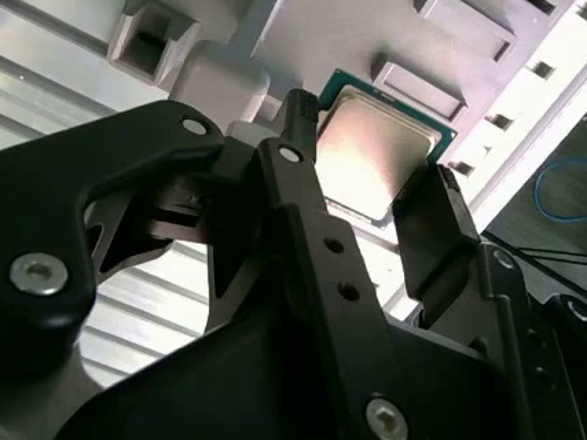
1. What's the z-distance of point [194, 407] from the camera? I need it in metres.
0.06
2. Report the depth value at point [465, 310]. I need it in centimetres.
11
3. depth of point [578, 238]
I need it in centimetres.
140
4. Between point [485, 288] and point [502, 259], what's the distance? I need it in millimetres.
15
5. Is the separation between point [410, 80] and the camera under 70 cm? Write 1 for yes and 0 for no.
1
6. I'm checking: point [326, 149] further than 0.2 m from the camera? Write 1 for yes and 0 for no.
0
